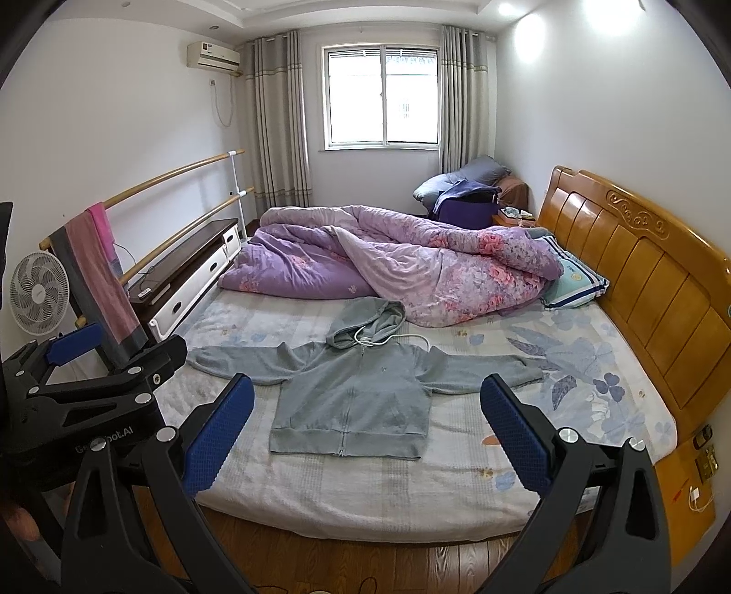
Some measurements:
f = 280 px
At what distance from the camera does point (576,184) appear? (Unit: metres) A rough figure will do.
~1.10 m.
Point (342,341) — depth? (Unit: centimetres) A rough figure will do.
~83 cm.
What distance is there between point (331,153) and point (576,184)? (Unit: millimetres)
~2455 mm.
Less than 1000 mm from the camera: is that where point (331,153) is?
No.
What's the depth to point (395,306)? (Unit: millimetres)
~947 mm.
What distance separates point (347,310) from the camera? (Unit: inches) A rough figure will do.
~38 in.
